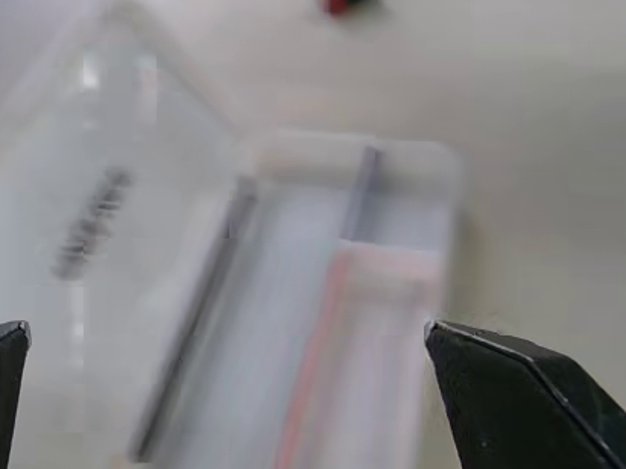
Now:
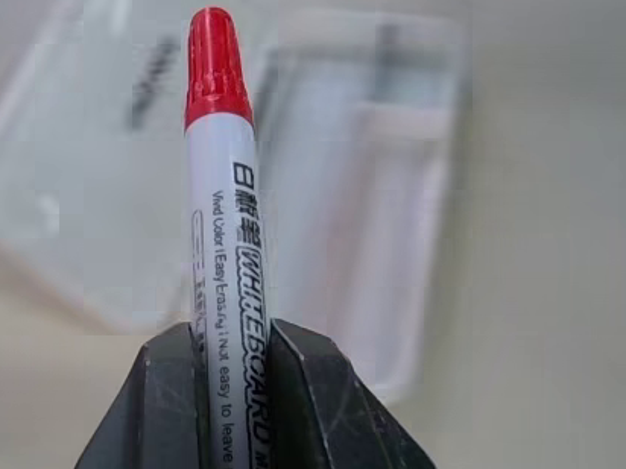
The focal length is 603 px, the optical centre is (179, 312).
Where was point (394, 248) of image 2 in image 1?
[371, 423]
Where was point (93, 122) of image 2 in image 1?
[13, 274]
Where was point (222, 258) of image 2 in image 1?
moved
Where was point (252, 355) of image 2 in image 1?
moved
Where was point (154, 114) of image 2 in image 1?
[94, 261]
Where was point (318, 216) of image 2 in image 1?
[284, 376]
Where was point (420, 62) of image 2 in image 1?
[410, 193]
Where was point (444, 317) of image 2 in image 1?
out of view
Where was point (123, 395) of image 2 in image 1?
on the gripper
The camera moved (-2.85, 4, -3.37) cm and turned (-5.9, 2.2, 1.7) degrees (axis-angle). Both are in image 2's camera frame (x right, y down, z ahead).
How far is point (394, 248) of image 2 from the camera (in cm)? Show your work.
In image 1: (371, 423)
Lens distortion: small
Corrected for the turn = (371, 423) rotated by (5.9, -2.2, -1.7) degrees = (346, 354)
Shift in y = 354 - 248 = 106 px
Pixels from centre = 354 - 312 = 42 px
Depth = (focal length × move down - pixels from centre × move ahead) / shift = (603 × 4 - 42 × (-3.37)) / 106 = (2412 - (-141.54)) / 106 = 2553.54 / 106 = 24.1 cm
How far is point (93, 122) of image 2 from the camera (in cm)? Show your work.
In image 1: (13, 274)
Lens distortion: small
Corrected for the turn = (13, 274) rotated by (5.9, -2.2, -1.7) degrees = (-16, 216)
Shift in x = -16 - 93 = -109 px
Pixels from centre = -16 - 179 = -195 px
Depth = (focal length × move right - pixels from centre × move ahead) / shift = (603 × (-2.85) - (-195) × (-3.37)) / (-109) = (-1718.55 - 657.15) / (-109) = -2375.7 / (-109) = 21.8 cm
